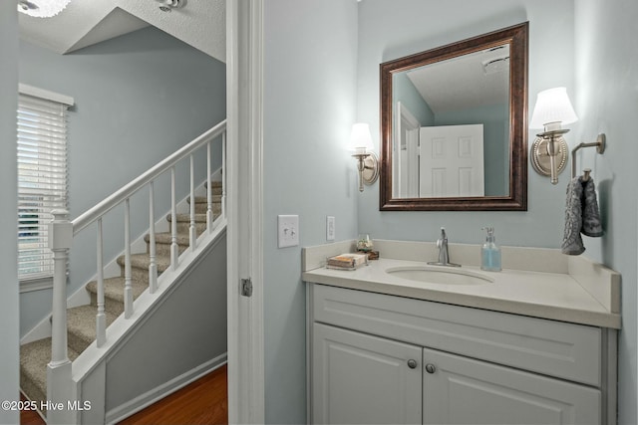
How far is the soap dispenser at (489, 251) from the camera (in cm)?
135.4
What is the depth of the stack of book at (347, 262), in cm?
137.3
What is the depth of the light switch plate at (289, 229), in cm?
122.3
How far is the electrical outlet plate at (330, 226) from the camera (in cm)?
150.6
